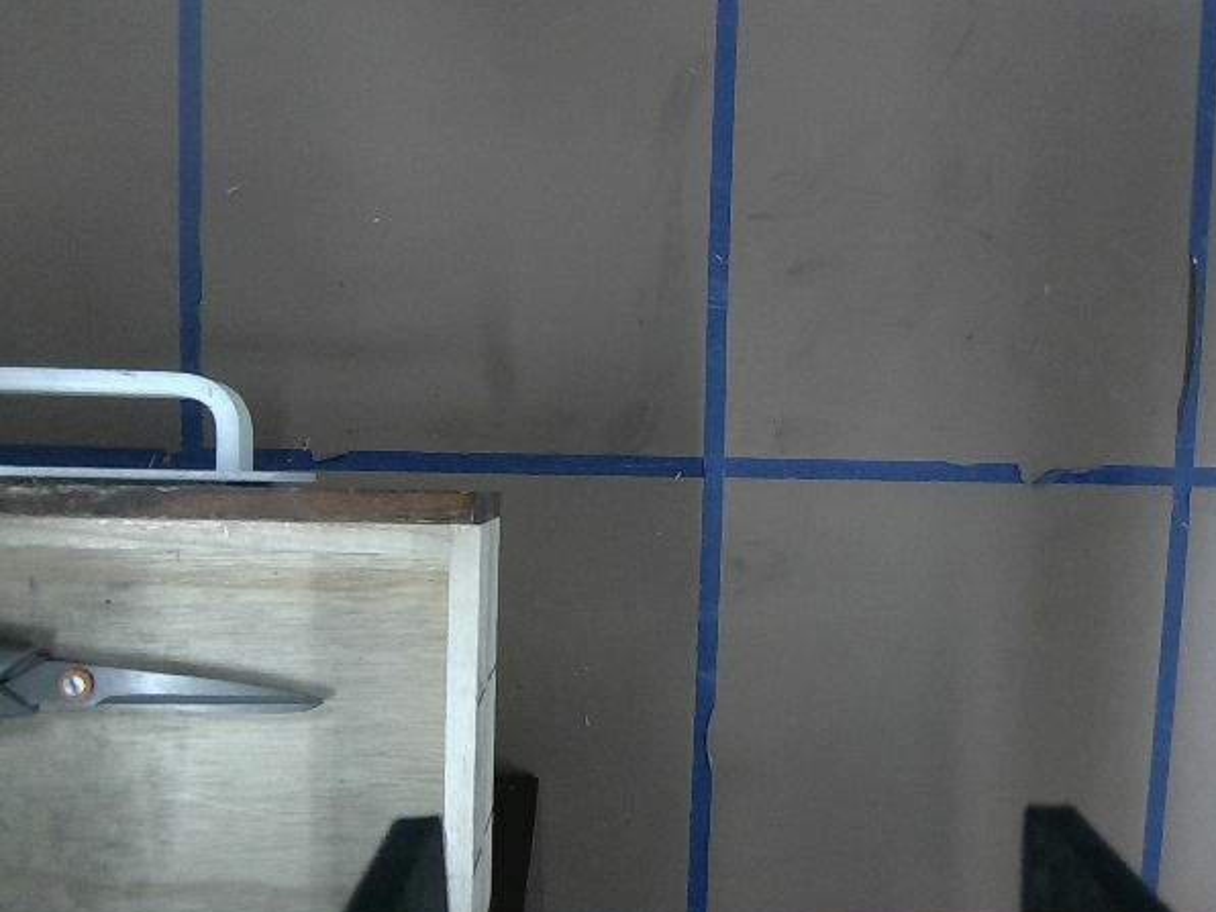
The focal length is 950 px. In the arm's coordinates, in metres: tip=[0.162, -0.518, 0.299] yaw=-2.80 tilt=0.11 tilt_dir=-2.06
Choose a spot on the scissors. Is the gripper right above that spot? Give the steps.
Scissors: pixel (37, 682)
Spot straight below the gripper: (638, 586)
Offset right in the picture: about -0.211 m
Offset up in the picture: about -0.009 m
Picture right, in the arm's axes = (cos(yaw), sin(yaw)) = (cos(-2.80), sin(-2.80)) = (-0.942, -0.335)
Picture up, in the arm's axes = (-sin(yaw), cos(yaw)) = (0.335, -0.942)
Move = offset right * picture right + offset up * picture up = -0.211 * (-0.942, -0.335) + (-0.009) * (0.335, -0.942) = (0.196, 0.079) m
Goal = tip + move = (0.162, -0.518) + (0.196, 0.079) = (0.358, -0.439) m
Distance to move = sqrt(0.196^2 + 0.079^2) = 0.211 m
Lined up (within 0.02 m)? 0.211 >= 0.02, so no
